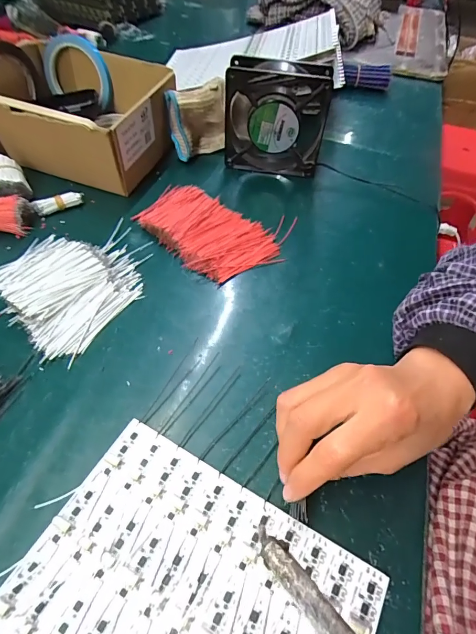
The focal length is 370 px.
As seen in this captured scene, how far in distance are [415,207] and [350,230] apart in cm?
10.0

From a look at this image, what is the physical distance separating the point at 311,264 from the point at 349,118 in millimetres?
344

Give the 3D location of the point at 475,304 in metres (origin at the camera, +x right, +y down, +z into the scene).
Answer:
(0.172, -0.009, 0.267)

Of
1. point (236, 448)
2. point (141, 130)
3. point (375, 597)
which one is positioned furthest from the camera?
point (141, 130)

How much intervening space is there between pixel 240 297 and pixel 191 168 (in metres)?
0.231

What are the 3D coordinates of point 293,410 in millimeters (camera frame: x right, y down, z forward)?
(34, 57, 223)

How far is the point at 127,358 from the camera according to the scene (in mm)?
314

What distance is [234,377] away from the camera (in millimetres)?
307

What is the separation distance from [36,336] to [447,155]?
113.0 centimetres

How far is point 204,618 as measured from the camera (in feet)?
0.689

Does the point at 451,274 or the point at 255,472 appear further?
the point at 451,274

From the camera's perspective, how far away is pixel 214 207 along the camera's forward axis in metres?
0.420

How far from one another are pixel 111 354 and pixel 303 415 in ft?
0.581

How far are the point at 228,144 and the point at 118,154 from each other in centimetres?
16.3

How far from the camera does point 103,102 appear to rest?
53.5cm

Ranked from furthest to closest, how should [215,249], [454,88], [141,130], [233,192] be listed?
[454,88] > [233,192] > [141,130] > [215,249]

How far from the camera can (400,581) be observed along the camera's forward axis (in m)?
0.225

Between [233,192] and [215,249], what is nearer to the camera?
[215,249]

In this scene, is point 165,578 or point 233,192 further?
point 233,192

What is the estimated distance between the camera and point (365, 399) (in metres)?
0.211

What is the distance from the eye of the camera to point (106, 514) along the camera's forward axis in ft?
0.784

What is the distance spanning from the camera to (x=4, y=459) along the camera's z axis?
26.0 centimetres

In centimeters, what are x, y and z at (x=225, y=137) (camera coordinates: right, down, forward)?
(-1.7, -24.3, 49.8)
